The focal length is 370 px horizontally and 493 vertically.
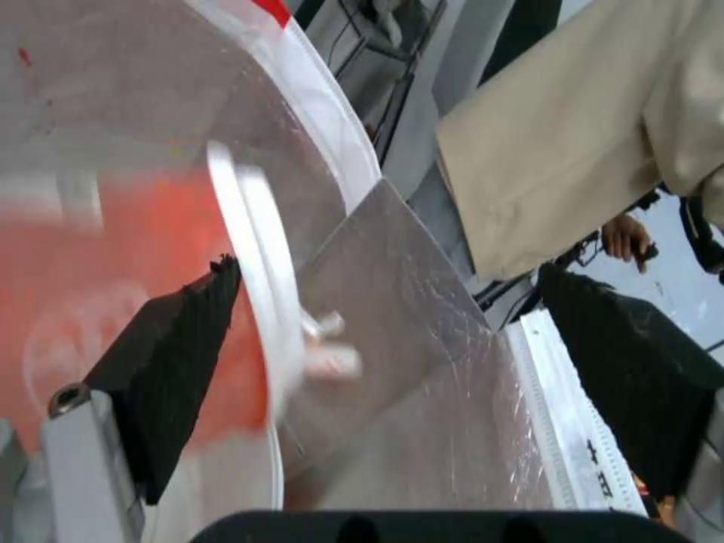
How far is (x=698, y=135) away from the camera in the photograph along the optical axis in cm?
60.1

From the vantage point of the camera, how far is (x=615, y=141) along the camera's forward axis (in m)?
0.71

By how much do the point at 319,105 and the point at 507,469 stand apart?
0.651 feet

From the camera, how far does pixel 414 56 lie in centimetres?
235.7

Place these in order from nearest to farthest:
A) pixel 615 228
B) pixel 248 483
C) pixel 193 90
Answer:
pixel 193 90 → pixel 248 483 → pixel 615 228

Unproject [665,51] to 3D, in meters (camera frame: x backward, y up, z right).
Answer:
(-0.663, 0.301, 0.545)

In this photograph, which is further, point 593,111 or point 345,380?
point 593,111

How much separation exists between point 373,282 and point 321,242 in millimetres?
47

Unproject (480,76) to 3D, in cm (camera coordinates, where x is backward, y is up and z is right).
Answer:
(-137.8, 55.4, 43.9)

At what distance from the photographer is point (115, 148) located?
24.4cm

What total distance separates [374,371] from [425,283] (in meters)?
0.07

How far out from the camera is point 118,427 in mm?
72

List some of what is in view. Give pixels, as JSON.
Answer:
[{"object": "white lid", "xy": [256, 301]}]

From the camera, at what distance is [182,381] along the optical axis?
0.297ft

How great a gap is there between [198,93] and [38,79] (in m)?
0.08

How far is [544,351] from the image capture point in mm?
221

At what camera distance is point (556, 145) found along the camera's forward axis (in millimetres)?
744

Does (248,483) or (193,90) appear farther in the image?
(248,483)
